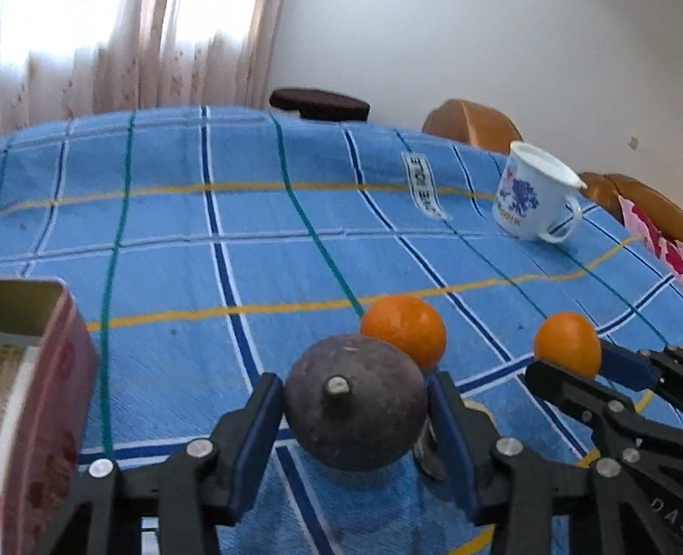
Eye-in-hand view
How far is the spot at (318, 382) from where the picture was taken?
4.1 in.

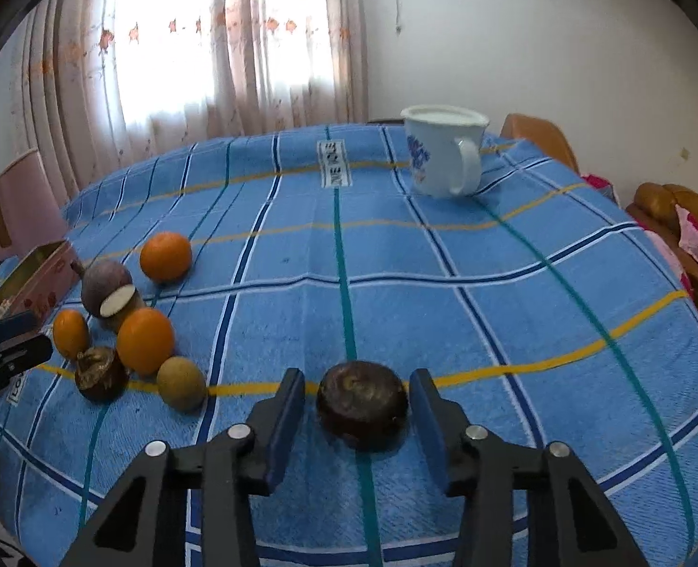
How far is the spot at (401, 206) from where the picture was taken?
11.4 in.

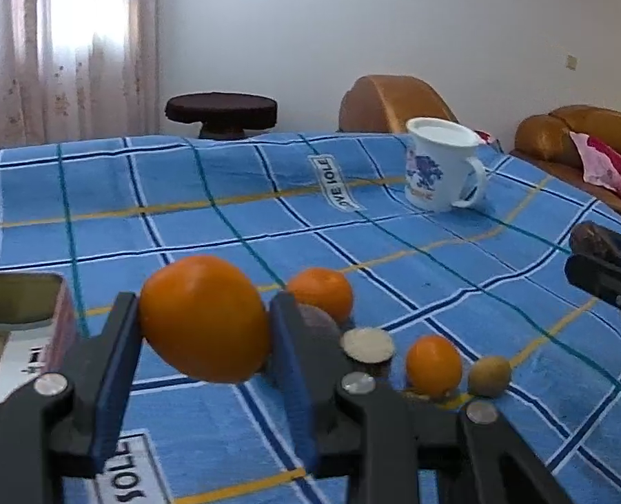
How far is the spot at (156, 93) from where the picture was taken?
92.0 in.

